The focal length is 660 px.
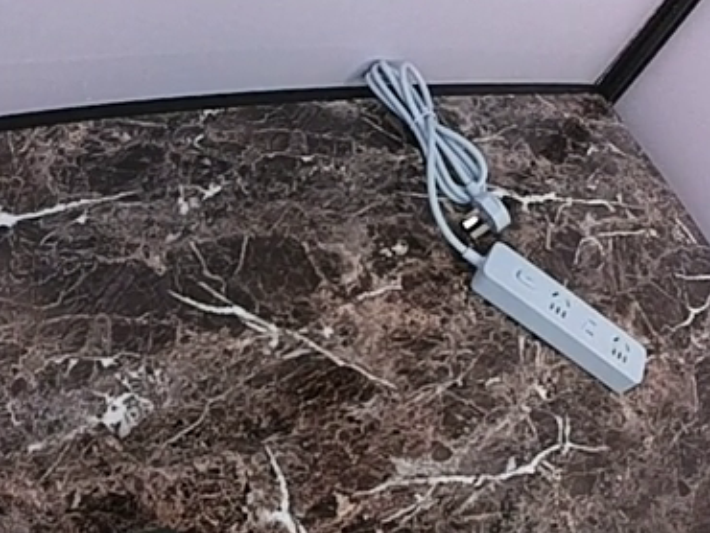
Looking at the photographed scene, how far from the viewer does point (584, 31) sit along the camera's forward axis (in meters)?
0.768

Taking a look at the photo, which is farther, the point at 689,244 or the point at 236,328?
the point at 689,244

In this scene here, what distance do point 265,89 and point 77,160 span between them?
210 millimetres

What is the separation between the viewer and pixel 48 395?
1.201ft

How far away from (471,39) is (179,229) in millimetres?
399

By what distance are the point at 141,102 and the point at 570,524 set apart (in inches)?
19.49

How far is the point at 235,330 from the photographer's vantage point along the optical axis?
0.441 meters

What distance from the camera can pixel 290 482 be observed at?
397 millimetres

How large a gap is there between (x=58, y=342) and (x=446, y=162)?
0.375 m

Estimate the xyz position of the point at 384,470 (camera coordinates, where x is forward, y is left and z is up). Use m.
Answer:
(0.425, -0.020, -0.136)

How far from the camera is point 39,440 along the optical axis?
349mm

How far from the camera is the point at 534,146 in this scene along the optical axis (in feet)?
2.302

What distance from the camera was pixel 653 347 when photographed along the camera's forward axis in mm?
596

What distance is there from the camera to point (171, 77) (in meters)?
0.541

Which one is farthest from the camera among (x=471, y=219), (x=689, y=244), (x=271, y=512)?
(x=689, y=244)

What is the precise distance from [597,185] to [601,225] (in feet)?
0.210

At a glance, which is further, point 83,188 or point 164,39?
point 164,39

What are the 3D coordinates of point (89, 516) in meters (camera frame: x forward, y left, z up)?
(0.337, 0.150, -0.144)

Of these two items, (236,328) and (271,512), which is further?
(236,328)

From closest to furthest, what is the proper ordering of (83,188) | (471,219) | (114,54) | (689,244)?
(83,188) → (114,54) → (471,219) → (689,244)

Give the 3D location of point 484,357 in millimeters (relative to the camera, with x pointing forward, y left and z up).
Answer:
(510, -102, -72)

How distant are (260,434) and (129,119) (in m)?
0.277

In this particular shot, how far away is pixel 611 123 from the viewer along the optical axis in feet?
2.656
